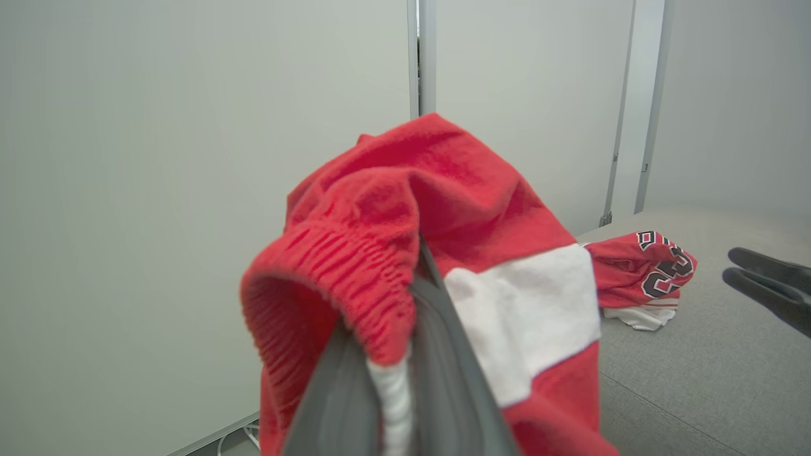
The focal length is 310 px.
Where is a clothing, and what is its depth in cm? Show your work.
Pixel: (643, 265)
Edges: (635, 232), (657, 328)
Span in the image = √((657 − 635)² + (328 − 232)²) = 98 px
Real span ≈ 14.1 cm
Depth = focal length × real span / span in the image = 310 × 14.1 / 98 = 44.6 cm
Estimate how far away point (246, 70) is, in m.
0.52
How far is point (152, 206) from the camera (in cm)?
48.3
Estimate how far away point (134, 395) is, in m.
0.52
